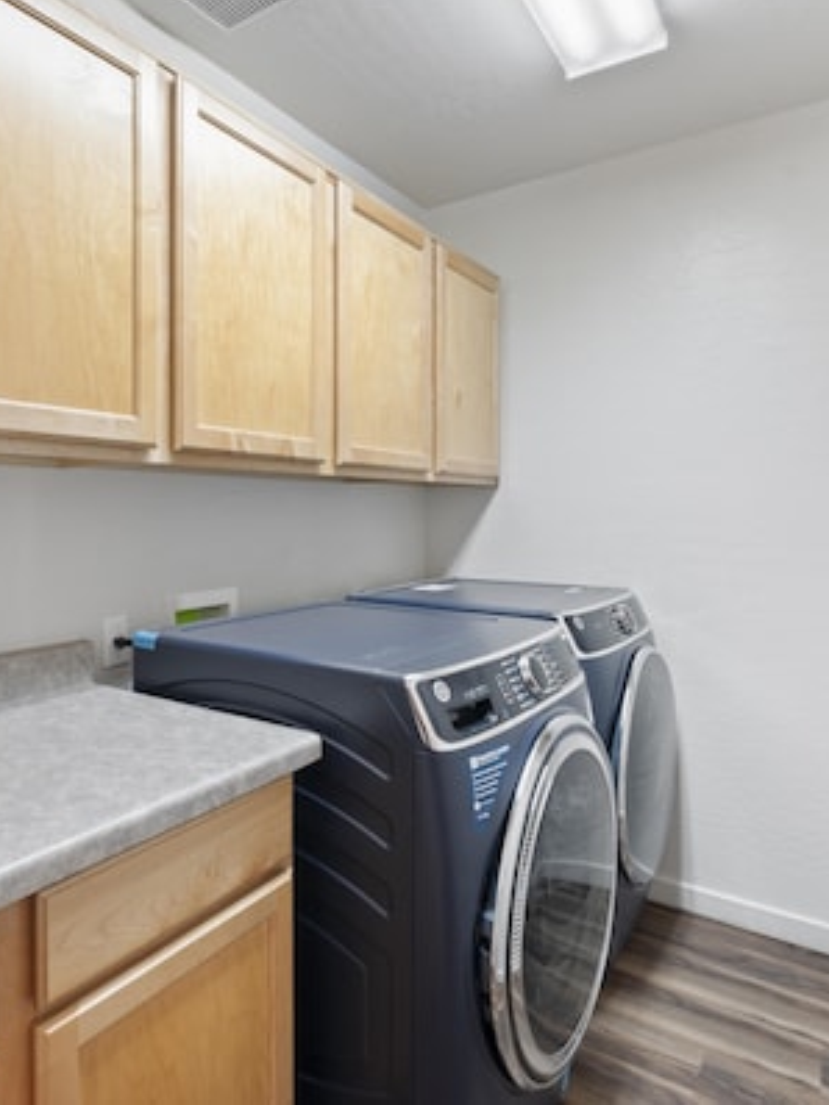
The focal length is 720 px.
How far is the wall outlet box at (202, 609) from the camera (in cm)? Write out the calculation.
Edges: (173, 611), (239, 602)
Physical size: about 17.7 cm
Apparent size = sqrt((239 - 173)^2 + (611 - 602)^2) = 67 px
Distance = focal length * physical size / apparent size = 720 * 17.7 / 67 = 190.2 cm
